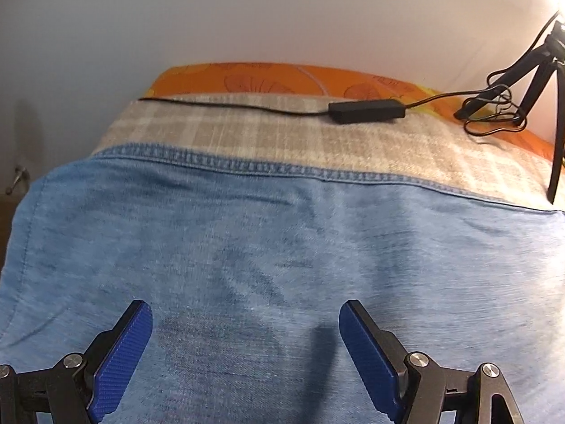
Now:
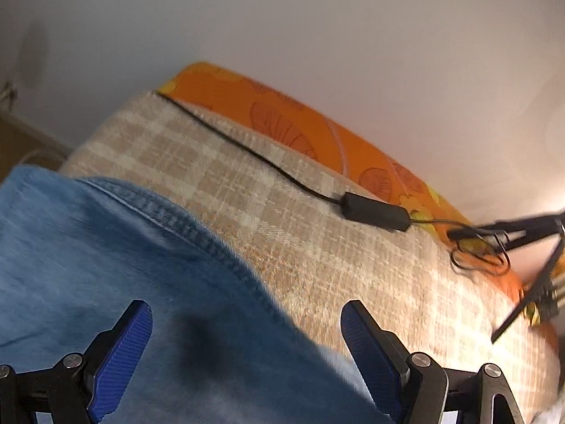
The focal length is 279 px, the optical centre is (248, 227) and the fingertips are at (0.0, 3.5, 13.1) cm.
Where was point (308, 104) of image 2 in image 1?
[274, 61]
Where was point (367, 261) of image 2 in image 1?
[376, 150]
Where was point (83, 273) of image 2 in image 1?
[106, 240]
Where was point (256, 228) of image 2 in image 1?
[254, 154]
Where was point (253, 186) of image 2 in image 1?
[241, 128]
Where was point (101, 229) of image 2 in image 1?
[118, 194]
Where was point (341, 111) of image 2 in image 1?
[305, 53]
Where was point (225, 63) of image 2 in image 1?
[191, 61]
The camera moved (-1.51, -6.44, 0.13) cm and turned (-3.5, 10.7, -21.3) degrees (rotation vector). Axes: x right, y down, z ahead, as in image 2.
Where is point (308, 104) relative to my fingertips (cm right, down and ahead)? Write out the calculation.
Same point in image 1: (274, 61)
Lens distortion: too large to triangulate
Depth ~ 28.6 cm
Right of the camera ~ 6.7 cm
Down from the camera ~ -13.8 cm
Offset = (right, down, depth) - fingertips = (6.7, -13.8, 28.6) - (0.0, 3.5, 13.1) = (6.7, -17.3, 15.5) cm
Between the fingers? no
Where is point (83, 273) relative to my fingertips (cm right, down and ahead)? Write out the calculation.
Same point in image 1: (106, 240)
Lens distortion: too large to triangulate
Depth ~ 13.6 cm
Right of the camera ~ -9.3 cm
Down from the camera ~ 2.6 cm
Offset = (right, down, depth) - fingertips = (-9.3, 2.6, 13.6) - (0.0, 3.5, 13.1) = (-9.3, -0.9, 0.5) cm
Between the fingers? no
